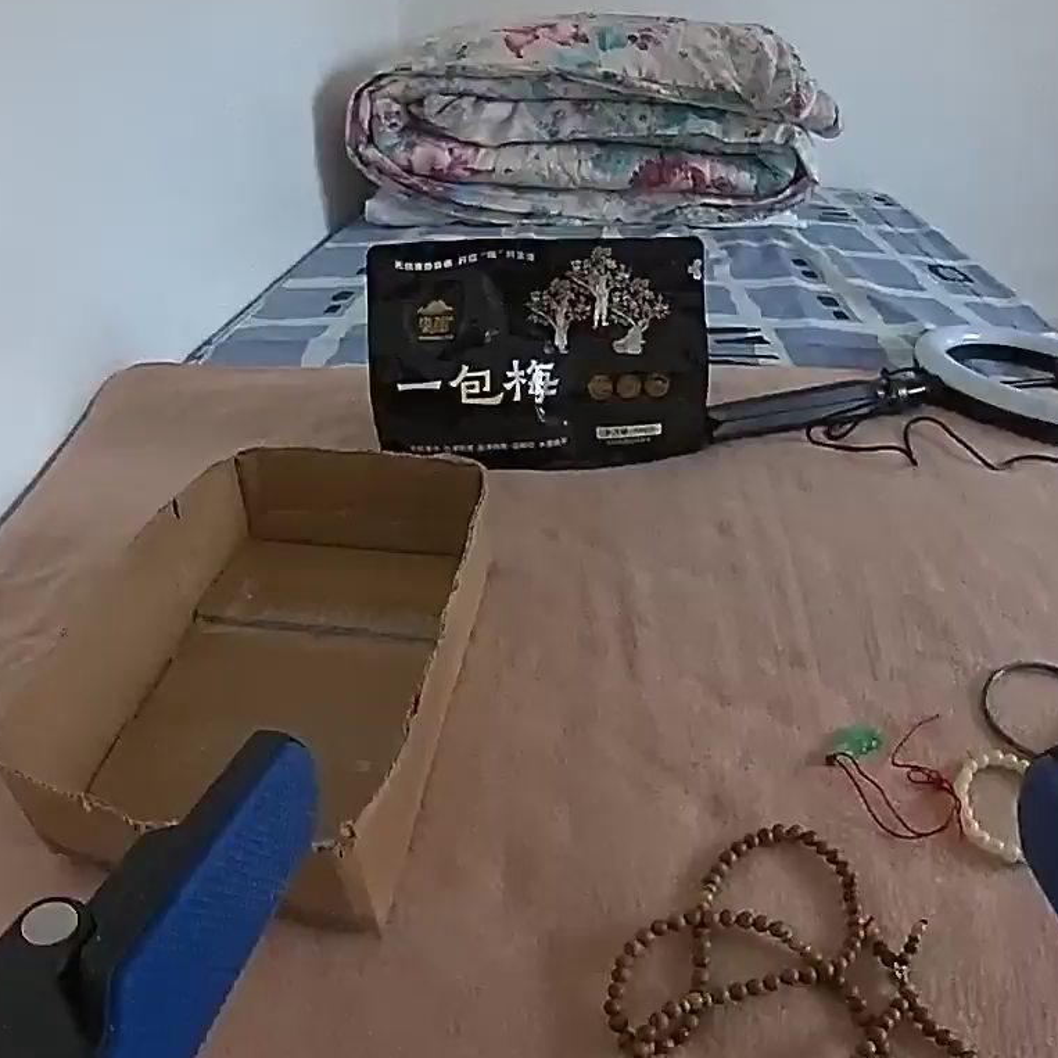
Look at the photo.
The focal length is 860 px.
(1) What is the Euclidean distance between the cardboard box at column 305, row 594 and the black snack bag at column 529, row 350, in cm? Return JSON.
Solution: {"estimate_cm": 22.9}
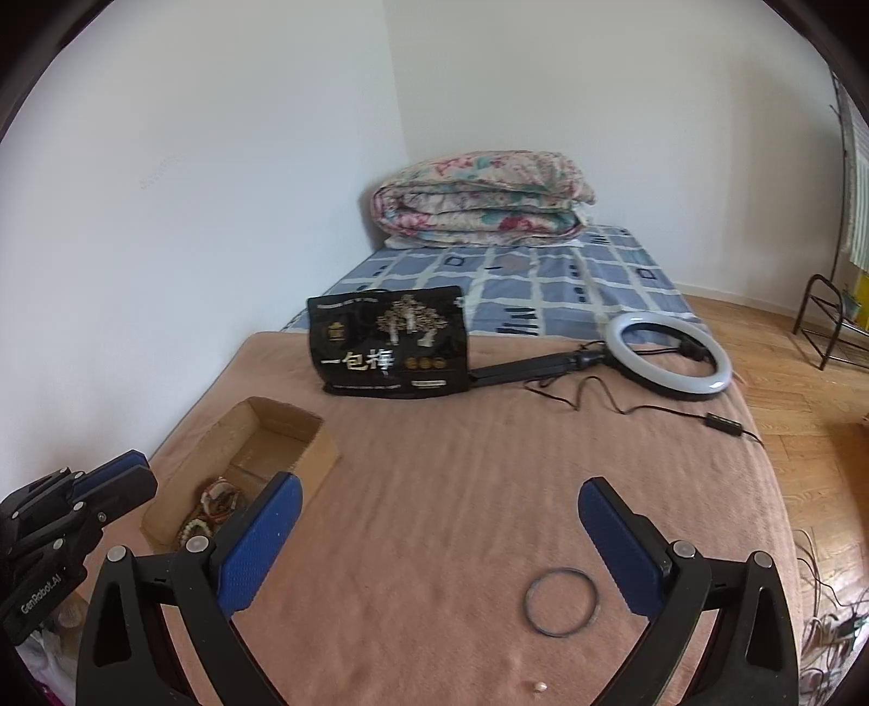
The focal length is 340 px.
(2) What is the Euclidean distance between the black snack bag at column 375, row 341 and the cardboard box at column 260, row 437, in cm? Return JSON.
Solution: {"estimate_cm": 22.5}
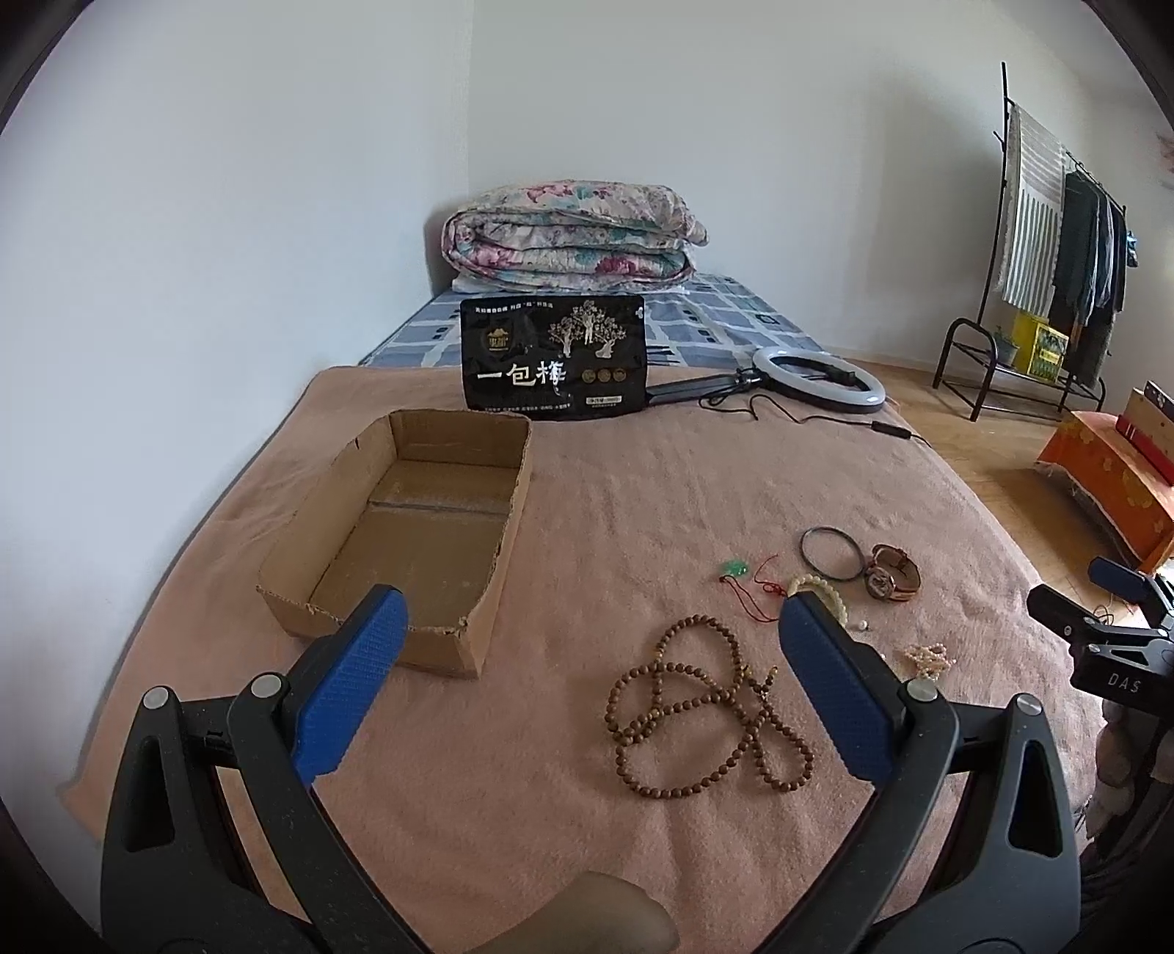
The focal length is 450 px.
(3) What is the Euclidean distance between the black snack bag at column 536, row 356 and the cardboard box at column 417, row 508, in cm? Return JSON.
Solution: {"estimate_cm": 24.6}
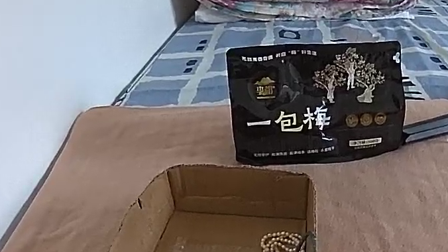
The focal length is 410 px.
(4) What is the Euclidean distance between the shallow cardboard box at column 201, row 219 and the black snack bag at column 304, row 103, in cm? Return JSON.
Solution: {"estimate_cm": 20.1}
